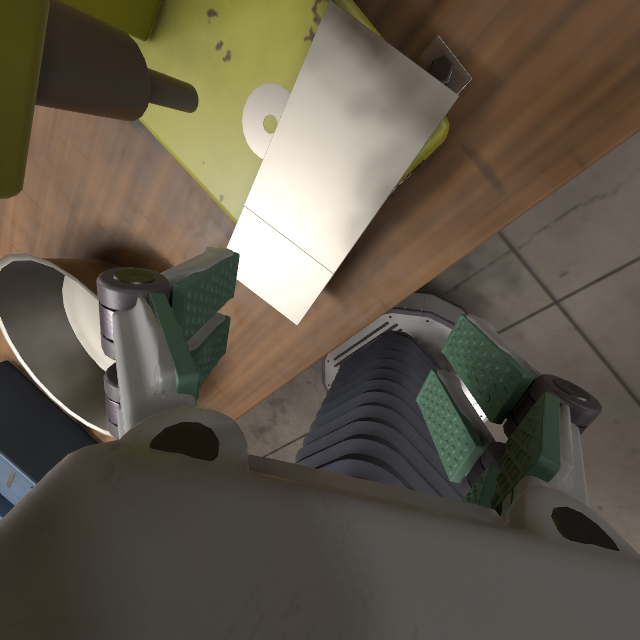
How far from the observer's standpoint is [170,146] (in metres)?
0.208

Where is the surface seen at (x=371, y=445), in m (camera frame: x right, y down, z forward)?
(0.095, 0.232, 0.537)

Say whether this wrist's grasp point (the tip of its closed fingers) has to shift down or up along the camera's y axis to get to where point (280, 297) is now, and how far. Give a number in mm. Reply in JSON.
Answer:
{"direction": "up", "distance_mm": 27}

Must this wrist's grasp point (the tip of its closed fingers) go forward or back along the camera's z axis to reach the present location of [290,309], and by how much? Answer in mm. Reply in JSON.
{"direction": "forward", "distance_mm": 100}

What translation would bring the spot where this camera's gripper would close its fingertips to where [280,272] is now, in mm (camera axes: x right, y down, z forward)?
(-37, -45, 89)

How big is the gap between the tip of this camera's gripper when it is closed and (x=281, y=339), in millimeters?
178

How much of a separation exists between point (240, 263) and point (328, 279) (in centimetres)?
7.2

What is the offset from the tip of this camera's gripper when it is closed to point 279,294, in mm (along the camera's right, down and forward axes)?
(-39, -29, 97)

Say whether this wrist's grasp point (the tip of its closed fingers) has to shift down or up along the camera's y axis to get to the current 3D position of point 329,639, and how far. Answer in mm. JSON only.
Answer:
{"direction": "down", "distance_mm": 17}

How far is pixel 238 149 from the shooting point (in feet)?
0.631

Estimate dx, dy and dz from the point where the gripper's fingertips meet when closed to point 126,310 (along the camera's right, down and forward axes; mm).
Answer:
(-54, -11, -58)

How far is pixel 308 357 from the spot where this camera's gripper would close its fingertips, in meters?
0.173

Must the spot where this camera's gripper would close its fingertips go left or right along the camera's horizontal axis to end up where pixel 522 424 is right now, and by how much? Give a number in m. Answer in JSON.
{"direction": "right", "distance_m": 0.048}

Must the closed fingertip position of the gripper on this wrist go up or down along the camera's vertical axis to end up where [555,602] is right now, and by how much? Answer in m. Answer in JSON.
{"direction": "down", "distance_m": 0.020}

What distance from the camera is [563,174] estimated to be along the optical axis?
0.570 ft

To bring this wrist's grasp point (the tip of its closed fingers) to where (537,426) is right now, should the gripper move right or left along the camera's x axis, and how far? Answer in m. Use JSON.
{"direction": "right", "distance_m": 0.043}

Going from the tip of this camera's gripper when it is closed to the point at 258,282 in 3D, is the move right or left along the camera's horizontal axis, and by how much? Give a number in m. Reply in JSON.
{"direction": "left", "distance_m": 0.056}

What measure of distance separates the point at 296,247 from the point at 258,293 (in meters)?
0.052

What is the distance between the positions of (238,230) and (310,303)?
0.076 m

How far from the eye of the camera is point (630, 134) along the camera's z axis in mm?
158
